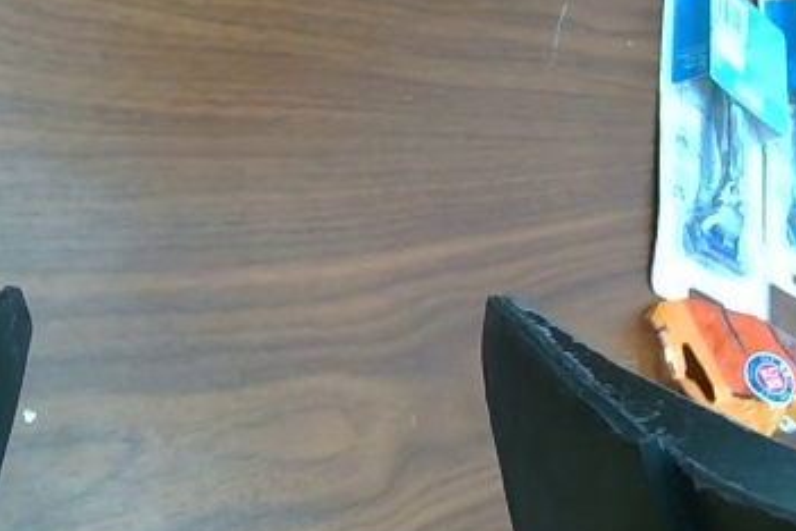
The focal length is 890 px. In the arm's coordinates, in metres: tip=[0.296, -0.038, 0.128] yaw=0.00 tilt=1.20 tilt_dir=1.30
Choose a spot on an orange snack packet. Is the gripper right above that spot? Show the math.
Orange snack packet: at (742, 366)
Going straight down, the gripper lands at: (18, 354)
Gap right in the image ≈ 0.328 m
Gap up in the image ≈ 0.004 m
Image right, in the arm's axes = (cos(yaw), sin(yaw)) = (cos(0.00), sin(0.00)) = (1.000, 0.000)
Image up, in the arm's axes = (-sin(yaw), cos(yaw)) = (0.000, 1.000)
Move = gap right × image right + gap up × image up = 0.328 × (1.000, 0.000) + 0.004 × (0.000, 1.000) = (0.328, 0.004) m
New position = tip + move = (0.296, -0.038) + (0.328, 0.004) = (0.624, -0.034) m
Length of the move = √(0.328² + 0.004²) = 0.328 m
Lined up (within 0.02 m)? 0.328 ≥ 0.02, so no
